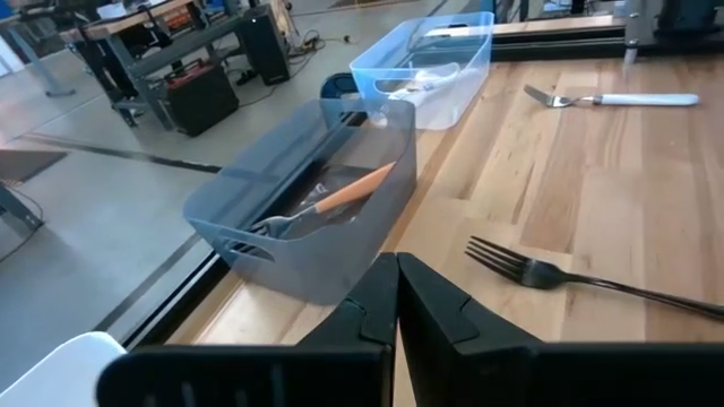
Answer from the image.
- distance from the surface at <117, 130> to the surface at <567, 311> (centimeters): 399.1
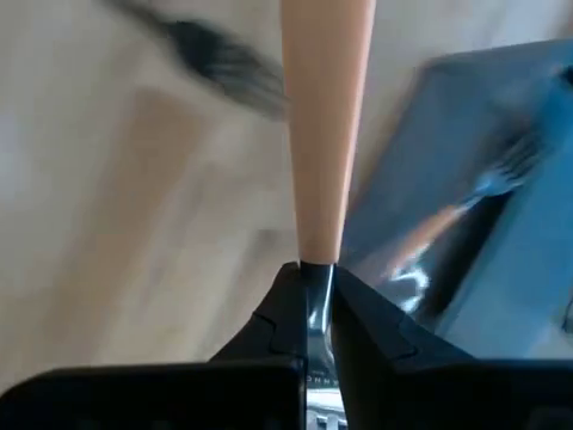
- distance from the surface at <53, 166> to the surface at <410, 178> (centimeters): 20.3
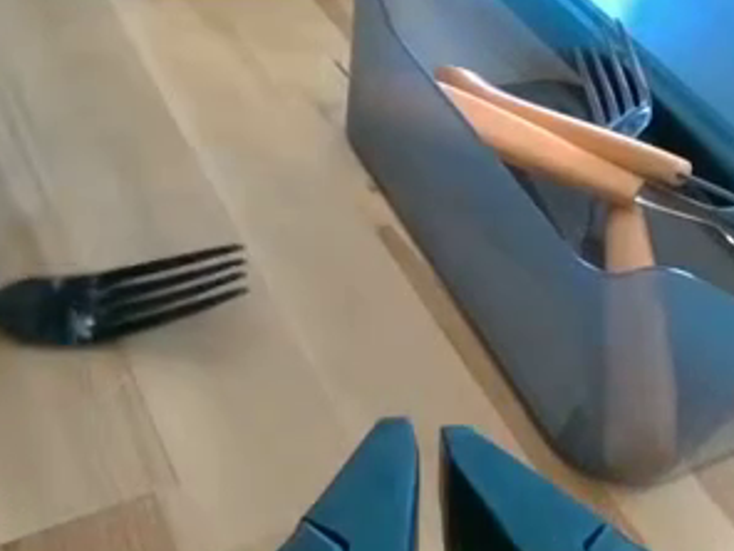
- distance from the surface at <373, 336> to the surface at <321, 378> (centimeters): 2.4
